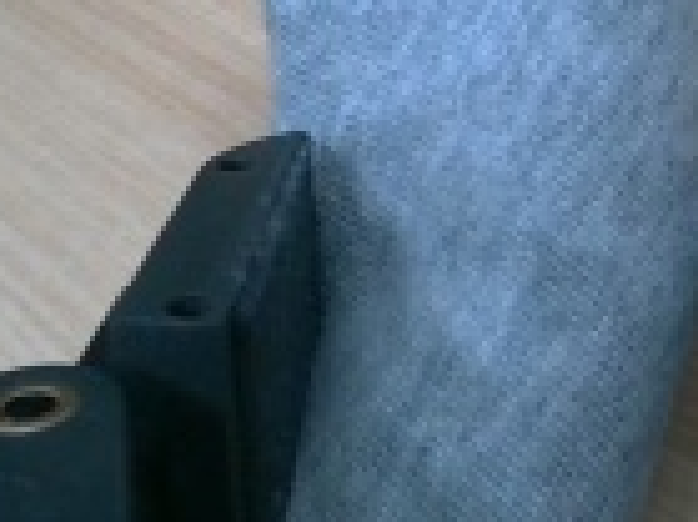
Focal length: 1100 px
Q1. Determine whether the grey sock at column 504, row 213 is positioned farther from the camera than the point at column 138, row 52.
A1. no

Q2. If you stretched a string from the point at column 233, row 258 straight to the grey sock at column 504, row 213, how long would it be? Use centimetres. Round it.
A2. 2 centimetres

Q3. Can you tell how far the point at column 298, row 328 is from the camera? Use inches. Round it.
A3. 3 inches

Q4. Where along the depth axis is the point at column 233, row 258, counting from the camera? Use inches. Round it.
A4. 3 inches

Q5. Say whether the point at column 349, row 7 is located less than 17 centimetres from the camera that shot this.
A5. yes

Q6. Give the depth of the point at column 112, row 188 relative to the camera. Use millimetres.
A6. 157 millimetres

